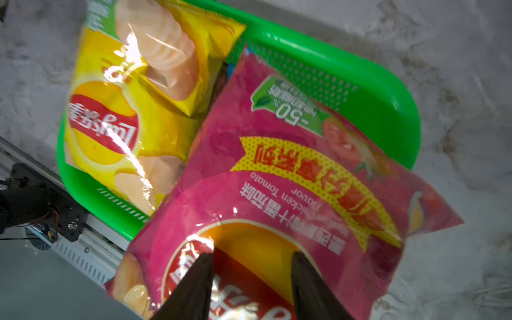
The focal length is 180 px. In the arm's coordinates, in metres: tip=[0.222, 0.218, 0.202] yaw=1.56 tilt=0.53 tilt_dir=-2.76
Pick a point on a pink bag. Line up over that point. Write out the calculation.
Pink bag: pixel (287, 184)
Where the gripper would land: (253, 261)
Gap right in the picture ~ 0.017 m
Gap up in the picture ~ 0.037 m
Picture right, in the arm's axes = (cos(yaw), sin(yaw)) = (cos(1.56), sin(1.56)) = (0.011, 1.000)
Picture up, in the arm's axes = (-sin(yaw), cos(yaw)) = (-1.000, 0.011)
Move = gap right * picture right + gap up * picture up = 0.017 * (0.011, 1.000) + 0.037 * (-1.000, 0.011) = (-0.037, 0.017) m
Target = tip + move = (0.222, 0.218) + (-0.037, 0.017) = (0.185, 0.235) m
Distance to move = sqrt((-0.037)**2 + 0.017**2) = 0.041 m
Lined up to begin with (within 0.02 m)? 0.041 >= 0.02, so no
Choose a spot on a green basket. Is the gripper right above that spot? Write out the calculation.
Green basket: pixel (340, 79)
Where the gripper would land: (253, 261)
Gap right in the picture ~ 0.067 m
Gap up in the picture ~ 0.128 m
Picture right, in the arm's axes = (cos(yaw), sin(yaw)) = (cos(1.56), sin(1.56)) = (0.011, 1.000)
Picture up, in the arm's axes = (-sin(yaw), cos(yaw)) = (-1.000, 0.011)
Move = gap right * picture right + gap up * picture up = 0.067 * (0.011, 1.000) + 0.128 * (-1.000, 0.011) = (-0.127, 0.068) m
Target = tip + move = (0.222, 0.218) + (-0.127, 0.068) = (0.095, 0.286) m
Distance to move = sqrt((-0.127)**2 + 0.068**2) = 0.144 m
Lined up (within 0.02 m)? 0.144 >= 0.02, so no
